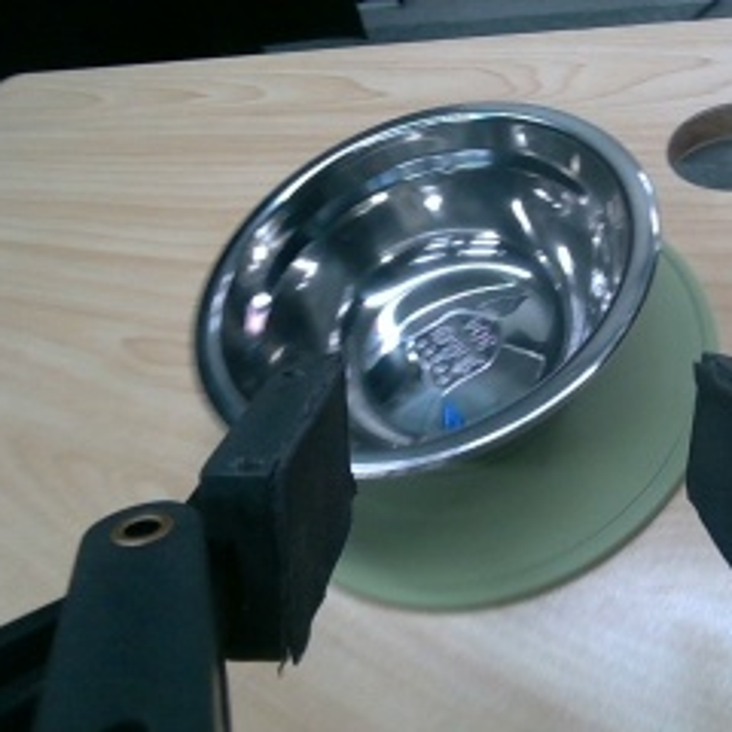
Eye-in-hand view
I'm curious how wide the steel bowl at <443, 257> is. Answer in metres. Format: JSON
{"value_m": 0.134}
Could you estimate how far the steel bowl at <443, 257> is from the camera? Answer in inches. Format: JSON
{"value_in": 9.5}
